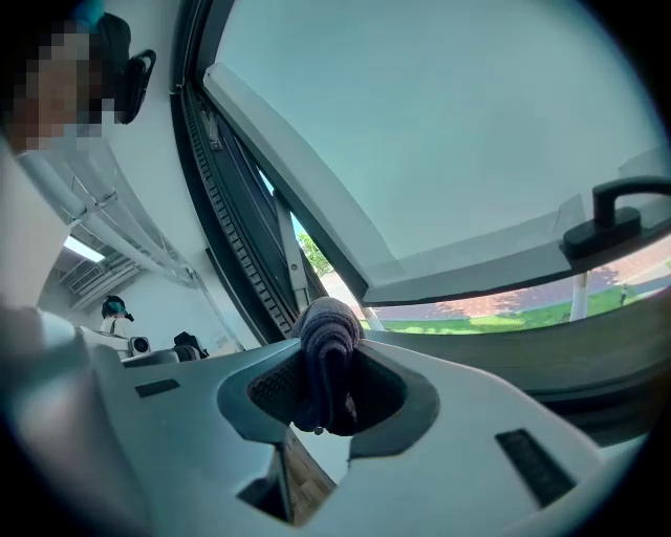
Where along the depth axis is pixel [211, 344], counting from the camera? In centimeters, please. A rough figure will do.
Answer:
approx. 266cm
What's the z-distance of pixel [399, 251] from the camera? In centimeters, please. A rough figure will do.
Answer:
approx. 26cm
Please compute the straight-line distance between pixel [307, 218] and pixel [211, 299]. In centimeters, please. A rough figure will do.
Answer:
approx. 351cm
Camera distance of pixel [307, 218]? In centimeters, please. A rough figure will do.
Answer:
approx. 29cm
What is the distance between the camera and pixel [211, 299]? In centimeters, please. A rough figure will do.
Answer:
approx. 270cm
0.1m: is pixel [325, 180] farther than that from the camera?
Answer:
yes
